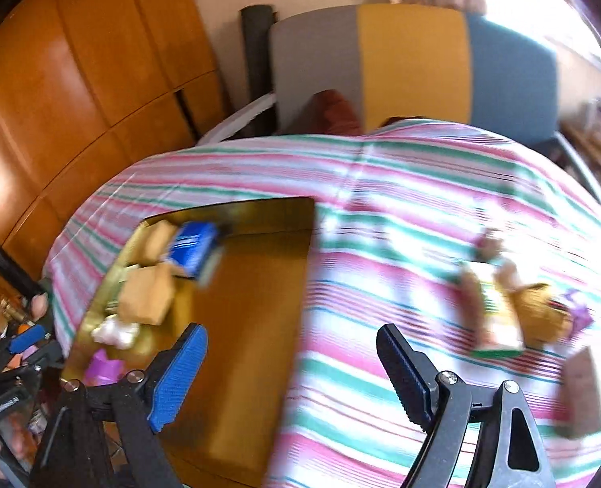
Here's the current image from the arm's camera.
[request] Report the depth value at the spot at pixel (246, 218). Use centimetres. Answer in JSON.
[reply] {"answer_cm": 29.2}
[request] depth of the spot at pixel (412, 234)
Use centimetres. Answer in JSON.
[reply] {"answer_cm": 26.6}
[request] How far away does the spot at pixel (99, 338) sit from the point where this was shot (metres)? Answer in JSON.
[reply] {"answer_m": 0.206}
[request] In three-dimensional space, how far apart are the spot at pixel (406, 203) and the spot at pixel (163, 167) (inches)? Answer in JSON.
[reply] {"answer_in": 23.5}
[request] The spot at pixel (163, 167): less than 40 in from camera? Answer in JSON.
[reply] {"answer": true}
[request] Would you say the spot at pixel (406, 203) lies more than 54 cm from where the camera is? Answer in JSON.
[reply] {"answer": false}
